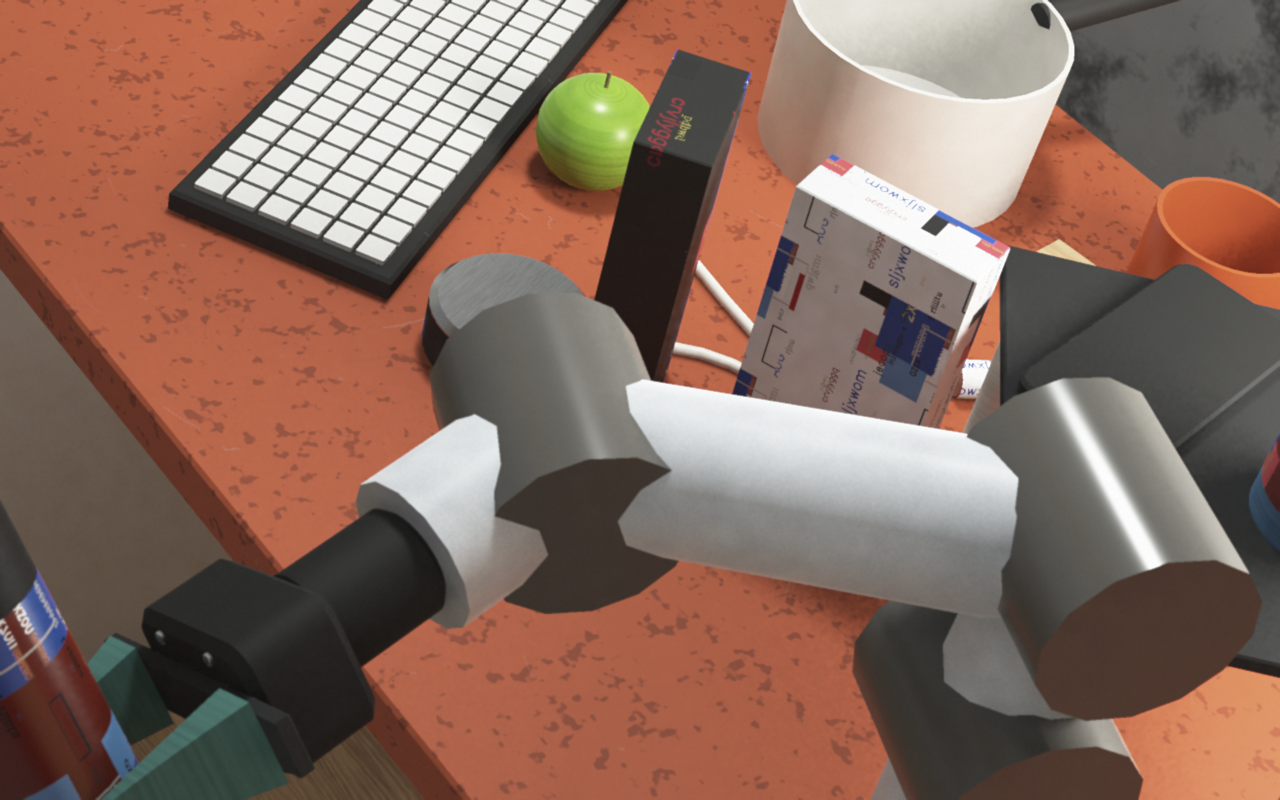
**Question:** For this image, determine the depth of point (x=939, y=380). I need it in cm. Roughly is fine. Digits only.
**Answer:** 108

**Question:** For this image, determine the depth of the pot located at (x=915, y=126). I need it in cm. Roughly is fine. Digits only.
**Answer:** 133

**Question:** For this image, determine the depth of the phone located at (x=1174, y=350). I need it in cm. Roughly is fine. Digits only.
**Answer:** 106

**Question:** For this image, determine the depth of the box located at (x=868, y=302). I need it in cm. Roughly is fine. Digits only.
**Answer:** 108

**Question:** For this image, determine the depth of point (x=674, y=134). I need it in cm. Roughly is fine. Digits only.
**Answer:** 107

